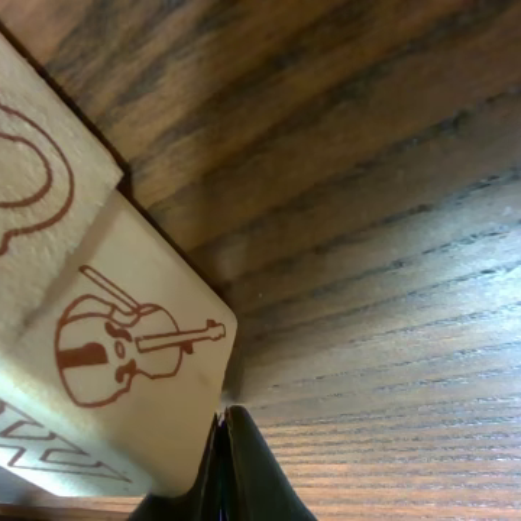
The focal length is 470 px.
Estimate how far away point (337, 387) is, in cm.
8.8
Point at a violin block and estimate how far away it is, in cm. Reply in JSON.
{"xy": [84, 411], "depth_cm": 5.2}
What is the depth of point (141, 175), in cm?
6.4
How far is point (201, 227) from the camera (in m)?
0.068
